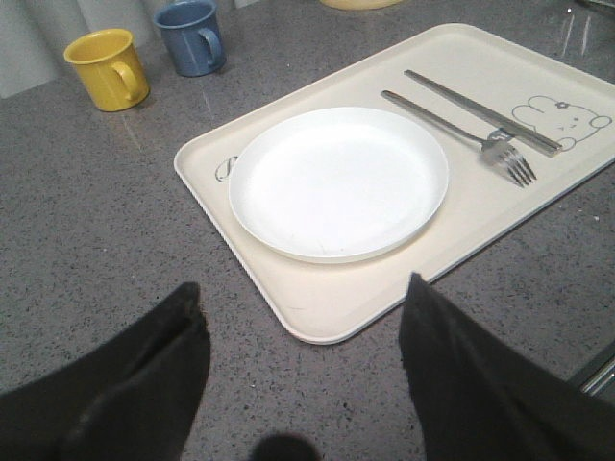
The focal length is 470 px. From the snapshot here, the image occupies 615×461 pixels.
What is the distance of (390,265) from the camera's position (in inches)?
13.58

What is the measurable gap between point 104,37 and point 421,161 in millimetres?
391

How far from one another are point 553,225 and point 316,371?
0.205 meters

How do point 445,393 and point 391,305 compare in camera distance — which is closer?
point 445,393

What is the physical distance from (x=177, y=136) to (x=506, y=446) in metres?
0.473

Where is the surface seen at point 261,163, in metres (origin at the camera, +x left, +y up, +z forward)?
(0.043, 0.042, 0.434)

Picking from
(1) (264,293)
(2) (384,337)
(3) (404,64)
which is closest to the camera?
(2) (384,337)

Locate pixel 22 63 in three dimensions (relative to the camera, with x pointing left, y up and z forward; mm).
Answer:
(365, 186, 607)

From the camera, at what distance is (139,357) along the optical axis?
0.258 ft

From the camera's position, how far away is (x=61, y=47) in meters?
0.635

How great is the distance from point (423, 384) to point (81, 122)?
0.544m

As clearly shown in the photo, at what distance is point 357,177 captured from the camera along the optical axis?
1.349ft

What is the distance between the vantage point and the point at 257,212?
0.394 metres

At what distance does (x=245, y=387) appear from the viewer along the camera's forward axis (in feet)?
0.977

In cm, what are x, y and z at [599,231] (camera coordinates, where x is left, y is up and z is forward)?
(-20.9, -1.6, 34.1)

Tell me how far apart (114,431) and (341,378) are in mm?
238

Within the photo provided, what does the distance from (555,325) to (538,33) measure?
1.233 ft

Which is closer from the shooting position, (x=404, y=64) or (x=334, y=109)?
(x=334, y=109)

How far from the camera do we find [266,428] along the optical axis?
27.9 cm

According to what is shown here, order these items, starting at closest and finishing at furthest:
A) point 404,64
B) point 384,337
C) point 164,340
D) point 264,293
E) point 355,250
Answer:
1. point 164,340
2. point 384,337
3. point 264,293
4. point 355,250
5. point 404,64

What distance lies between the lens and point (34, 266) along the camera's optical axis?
396mm

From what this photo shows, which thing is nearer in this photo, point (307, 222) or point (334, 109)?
point (307, 222)

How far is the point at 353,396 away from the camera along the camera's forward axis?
0.284 m
